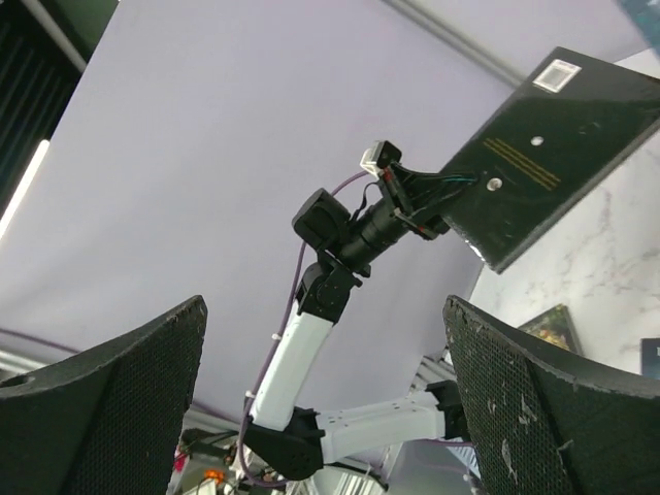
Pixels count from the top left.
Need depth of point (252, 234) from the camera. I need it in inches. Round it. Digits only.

34

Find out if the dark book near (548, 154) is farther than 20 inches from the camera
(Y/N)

N

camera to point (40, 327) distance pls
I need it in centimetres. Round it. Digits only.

77

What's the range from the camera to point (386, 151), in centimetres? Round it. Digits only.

55

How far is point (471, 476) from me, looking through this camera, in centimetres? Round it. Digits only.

71

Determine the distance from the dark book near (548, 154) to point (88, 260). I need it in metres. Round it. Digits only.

0.80

